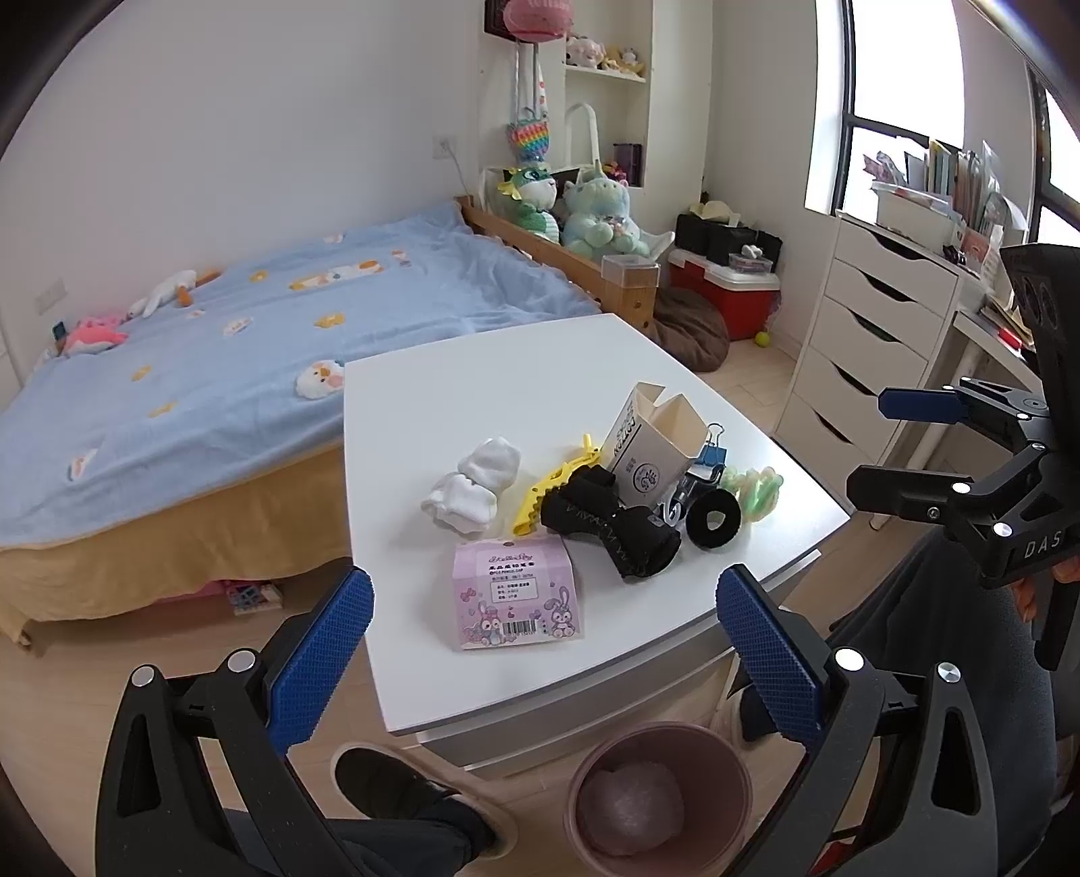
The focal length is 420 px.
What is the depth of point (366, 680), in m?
0.60
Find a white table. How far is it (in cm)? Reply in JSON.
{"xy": [513, 363], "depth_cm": 41.3}
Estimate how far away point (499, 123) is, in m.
1.05
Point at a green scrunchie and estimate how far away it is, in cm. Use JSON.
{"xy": [757, 488], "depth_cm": 24.3}
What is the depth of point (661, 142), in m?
1.26
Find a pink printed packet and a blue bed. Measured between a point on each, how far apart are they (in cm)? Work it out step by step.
Pink printed packet: at (515, 604), depth ≈ 20.4 cm
Blue bed: at (223, 363), depth ≈ 59.8 cm
Gap across the image ≈ 64.8 cm
Depth gap = 59.8 − 20.4 = 39.4 cm
Total distance = √(gap across the image² + depth gap²) = √(64.8² + 39.4²) = 75.8 cm
